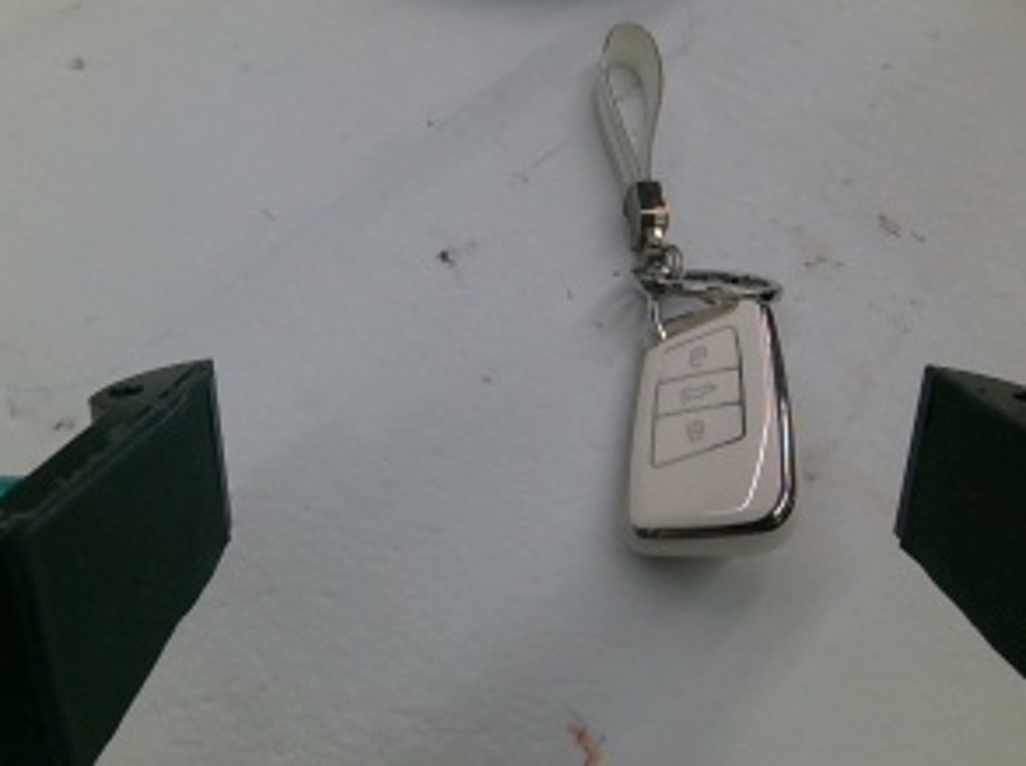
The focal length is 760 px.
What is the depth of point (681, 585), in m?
0.185
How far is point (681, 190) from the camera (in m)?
0.252
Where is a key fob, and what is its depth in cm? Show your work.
Position in the image: (712, 498)
Endpoints: (635, 426), (789, 426)
Size in the image = 789 − 635 = 154 px
Actual size ≈ 3.6 cm
Distance = focal length × actual size / size in the image = 760 × 3.6 / 154 = 17.8 cm
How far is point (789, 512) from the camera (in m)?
0.166
